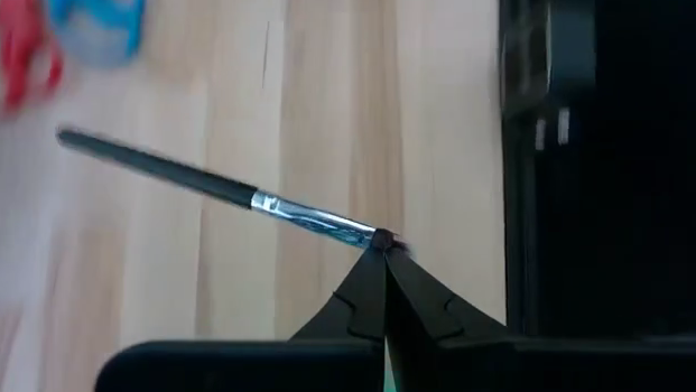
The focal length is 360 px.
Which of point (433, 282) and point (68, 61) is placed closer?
point (433, 282)

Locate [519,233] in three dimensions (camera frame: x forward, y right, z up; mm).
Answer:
(224, 106, -23)

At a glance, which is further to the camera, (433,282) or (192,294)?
(192,294)

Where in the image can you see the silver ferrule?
[314,218]

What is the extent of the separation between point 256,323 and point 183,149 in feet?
0.37

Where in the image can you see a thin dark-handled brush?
[212,187]

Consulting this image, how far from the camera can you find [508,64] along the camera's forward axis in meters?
0.22

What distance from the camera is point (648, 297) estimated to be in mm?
223

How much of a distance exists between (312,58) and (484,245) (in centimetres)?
16.0

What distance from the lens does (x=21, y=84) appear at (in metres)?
0.22

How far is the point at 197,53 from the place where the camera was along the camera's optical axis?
0.23 m

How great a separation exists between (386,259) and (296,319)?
5.39 inches

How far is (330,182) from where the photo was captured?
8.79 inches

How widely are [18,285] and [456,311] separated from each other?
0.26 metres

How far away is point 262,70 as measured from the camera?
0.23 m

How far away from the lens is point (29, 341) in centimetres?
20.6

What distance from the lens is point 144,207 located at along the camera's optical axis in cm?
21.6

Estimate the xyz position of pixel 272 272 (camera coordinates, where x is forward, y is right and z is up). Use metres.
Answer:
(0.216, -0.045, -0.046)
